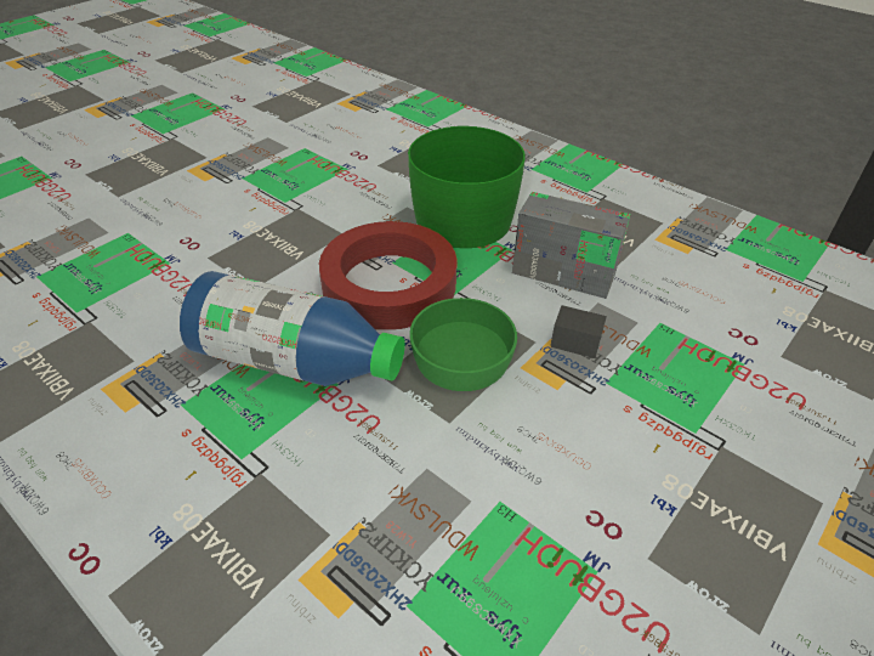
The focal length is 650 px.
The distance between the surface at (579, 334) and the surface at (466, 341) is 8.2 centimeters.
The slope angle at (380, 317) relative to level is 90 degrees.
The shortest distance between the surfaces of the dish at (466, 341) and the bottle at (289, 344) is 0.7 centimeters.
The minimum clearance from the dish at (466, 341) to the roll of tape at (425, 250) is 0.7 centimeters.
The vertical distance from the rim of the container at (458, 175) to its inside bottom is 6.4 centimeters.
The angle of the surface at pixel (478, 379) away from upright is 9 degrees.
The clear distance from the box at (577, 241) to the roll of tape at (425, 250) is 4.8 centimeters.
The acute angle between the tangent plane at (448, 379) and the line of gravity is 10 degrees.
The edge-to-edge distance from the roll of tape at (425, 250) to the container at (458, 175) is 1.1 centimeters.
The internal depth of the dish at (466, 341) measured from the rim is 2.0 centimeters.
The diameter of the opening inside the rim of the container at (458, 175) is 9.7 centimeters.
